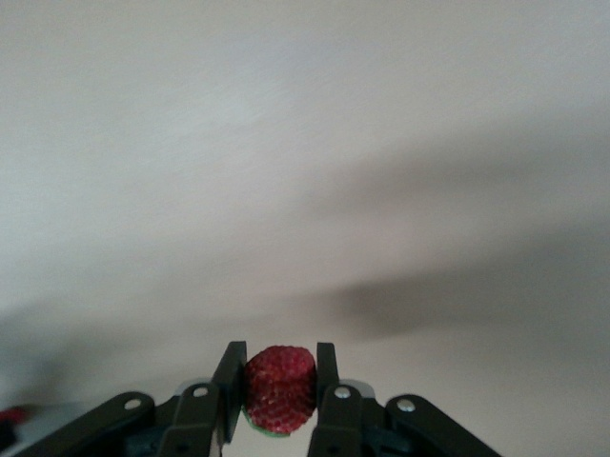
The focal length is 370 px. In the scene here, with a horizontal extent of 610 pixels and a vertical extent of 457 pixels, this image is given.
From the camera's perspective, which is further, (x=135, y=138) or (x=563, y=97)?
(x=135, y=138)

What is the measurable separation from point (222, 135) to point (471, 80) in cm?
13.6

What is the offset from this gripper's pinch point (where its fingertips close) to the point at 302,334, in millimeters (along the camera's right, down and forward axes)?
(8, 7, 71)

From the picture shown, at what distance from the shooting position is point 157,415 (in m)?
0.112

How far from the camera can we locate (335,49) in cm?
19.2

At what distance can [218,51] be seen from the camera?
20.1cm

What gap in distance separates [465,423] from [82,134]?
300 millimetres

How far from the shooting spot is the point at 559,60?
17.8 centimetres

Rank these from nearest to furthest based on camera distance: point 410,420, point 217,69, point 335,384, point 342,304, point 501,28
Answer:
1. point 410,420
2. point 335,384
3. point 501,28
4. point 217,69
5. point 342,304

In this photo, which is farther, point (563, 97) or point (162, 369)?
point (162, 369)

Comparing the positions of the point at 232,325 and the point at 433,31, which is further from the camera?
the point at 232,325

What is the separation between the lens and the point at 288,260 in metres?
0.224

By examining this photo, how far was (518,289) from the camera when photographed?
0.682 feet

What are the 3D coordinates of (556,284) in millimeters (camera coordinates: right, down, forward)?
(139, 30, 205)

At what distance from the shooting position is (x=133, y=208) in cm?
23.2

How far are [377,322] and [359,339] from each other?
16 millimetres

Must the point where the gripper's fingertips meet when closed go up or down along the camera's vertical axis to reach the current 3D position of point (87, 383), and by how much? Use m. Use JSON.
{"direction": "down", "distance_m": 0.055}

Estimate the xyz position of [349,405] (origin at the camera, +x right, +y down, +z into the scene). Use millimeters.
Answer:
(13, 53, 111)

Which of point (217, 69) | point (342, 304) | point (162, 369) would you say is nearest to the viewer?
point (217, 69)

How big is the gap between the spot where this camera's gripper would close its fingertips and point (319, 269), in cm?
7.1

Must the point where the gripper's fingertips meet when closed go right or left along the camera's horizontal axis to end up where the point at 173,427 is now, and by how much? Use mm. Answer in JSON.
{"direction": "left", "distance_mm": 24}

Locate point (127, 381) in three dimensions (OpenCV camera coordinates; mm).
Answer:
(-131, 110, 266)

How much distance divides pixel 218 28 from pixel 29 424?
0.329 metres

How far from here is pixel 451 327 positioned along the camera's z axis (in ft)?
0.719

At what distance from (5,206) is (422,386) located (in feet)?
0.982

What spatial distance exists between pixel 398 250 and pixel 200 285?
0.415 ft

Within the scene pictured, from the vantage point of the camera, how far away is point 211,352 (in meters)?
0.249
